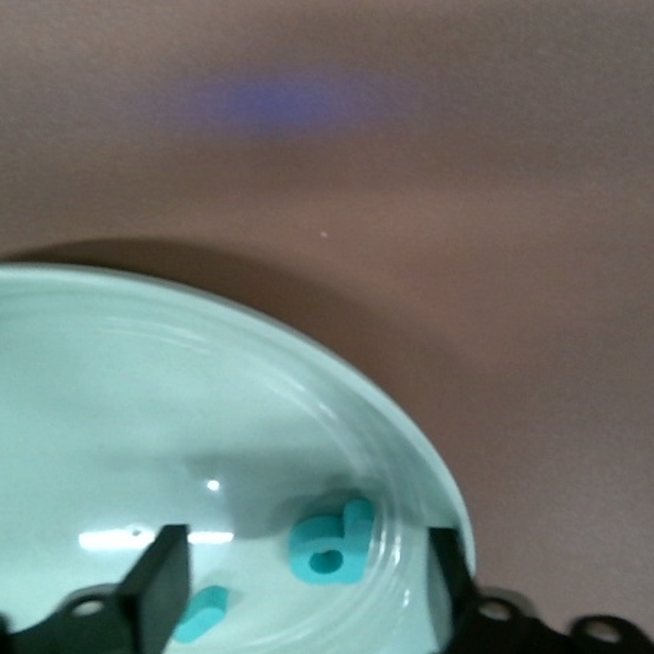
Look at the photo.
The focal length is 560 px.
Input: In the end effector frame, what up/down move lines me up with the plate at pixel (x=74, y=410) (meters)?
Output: 0.046 meters up
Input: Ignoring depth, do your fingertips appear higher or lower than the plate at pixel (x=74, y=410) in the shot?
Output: Lower
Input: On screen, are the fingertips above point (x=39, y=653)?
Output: Yes
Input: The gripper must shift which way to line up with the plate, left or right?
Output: Left
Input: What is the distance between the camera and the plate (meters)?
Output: ~0.142 meters
